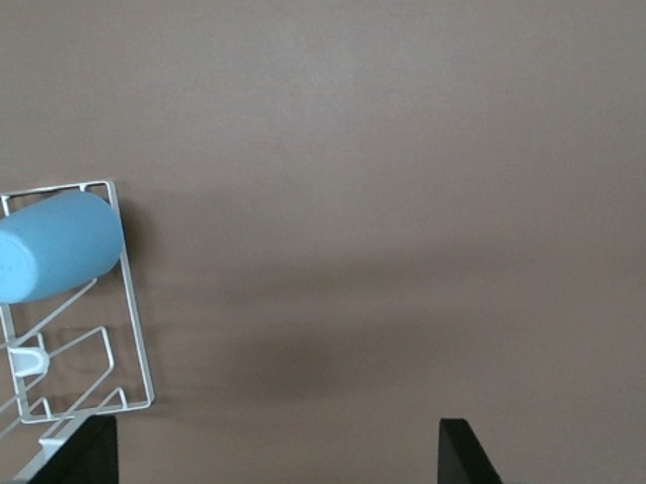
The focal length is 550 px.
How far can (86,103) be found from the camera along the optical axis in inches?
19.77

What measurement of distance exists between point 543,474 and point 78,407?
47.6cm

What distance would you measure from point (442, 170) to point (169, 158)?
0.843ft

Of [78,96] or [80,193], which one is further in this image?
[78,96]

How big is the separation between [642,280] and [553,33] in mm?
250

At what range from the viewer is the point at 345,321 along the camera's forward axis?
53.5cm

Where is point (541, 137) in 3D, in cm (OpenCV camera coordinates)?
(20.2, -9.8, 50.4)

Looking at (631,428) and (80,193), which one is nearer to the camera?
(80,193)

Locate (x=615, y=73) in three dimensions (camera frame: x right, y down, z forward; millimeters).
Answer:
(268, -154, 494)

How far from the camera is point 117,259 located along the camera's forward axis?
479 mm

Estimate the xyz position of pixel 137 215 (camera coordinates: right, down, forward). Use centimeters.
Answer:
(-17.8, -2.5, 52.0)

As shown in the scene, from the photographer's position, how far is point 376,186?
1.683 feet

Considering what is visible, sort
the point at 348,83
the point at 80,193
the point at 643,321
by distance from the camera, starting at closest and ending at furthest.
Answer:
the point at 80,193
the point at 348,83
the point at 643,321

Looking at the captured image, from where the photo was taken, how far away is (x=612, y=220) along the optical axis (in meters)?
0.52

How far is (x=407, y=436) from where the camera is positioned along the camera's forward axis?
1.820 ft

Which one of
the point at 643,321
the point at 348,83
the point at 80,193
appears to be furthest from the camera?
the point at 643,321

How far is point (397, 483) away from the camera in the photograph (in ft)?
1.85

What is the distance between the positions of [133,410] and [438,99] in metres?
0.42

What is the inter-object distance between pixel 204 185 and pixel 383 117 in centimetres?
17.9

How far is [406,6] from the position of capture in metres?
0.49

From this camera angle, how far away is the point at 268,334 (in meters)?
0.54

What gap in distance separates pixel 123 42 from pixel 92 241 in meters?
0.19

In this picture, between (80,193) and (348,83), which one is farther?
(348,83)
